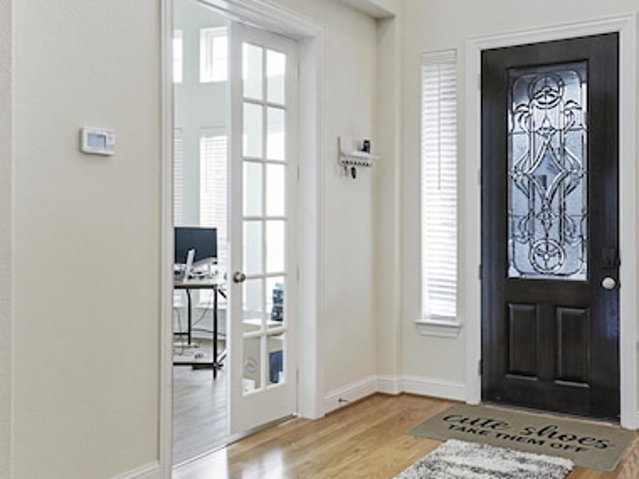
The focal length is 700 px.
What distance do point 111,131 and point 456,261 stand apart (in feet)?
8.24

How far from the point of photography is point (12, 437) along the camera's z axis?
99.5 inches

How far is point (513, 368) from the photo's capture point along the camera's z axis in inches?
173

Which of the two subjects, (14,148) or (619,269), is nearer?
(14,148)

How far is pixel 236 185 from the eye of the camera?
3.82m

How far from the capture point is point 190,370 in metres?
5.70

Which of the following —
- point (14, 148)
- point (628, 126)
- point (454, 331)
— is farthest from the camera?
point (454, 331)

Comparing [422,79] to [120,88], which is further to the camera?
[422,79]

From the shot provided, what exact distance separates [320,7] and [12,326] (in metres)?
2.67

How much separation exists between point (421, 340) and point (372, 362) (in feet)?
1.21

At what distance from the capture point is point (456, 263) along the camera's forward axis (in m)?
4.60

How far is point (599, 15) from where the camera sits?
4.02 meters

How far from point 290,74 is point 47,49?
5.80ft

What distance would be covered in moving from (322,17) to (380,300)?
192cm

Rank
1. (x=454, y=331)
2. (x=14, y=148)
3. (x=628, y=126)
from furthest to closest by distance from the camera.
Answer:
(x=454, y=331) → (x=628, y=126) → (x=14, y=148)

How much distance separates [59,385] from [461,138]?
2893 mm

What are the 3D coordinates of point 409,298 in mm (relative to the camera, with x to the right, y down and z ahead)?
(619, 400, 4787)

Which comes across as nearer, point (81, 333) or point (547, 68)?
point (81, 333)

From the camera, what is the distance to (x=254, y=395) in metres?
3.97

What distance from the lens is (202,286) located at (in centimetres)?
579

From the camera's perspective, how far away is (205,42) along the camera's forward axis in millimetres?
7231

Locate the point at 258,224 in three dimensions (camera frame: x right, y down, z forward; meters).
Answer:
(-0.35, -0.09, 4.00)

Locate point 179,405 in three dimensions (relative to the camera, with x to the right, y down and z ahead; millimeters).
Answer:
(-894, 1062, 4590)
